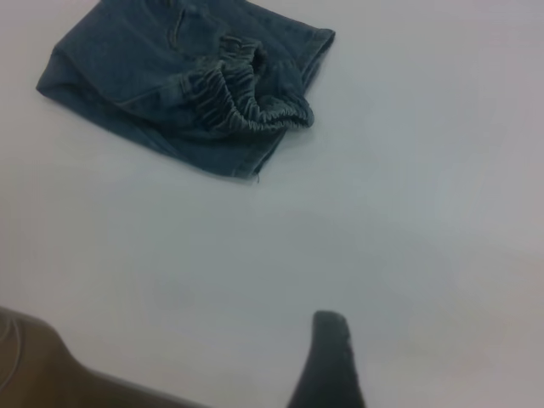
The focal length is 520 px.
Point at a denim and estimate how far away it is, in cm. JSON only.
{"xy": [201, 81], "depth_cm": 48.4}
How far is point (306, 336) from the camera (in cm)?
42.4
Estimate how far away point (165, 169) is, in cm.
51.5
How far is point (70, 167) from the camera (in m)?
0.520
